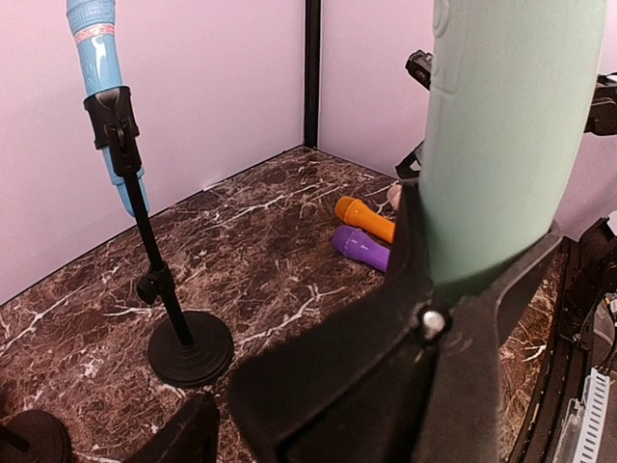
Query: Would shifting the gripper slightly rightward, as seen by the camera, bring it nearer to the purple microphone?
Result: Yes.
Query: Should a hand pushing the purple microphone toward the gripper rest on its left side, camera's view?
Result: No.
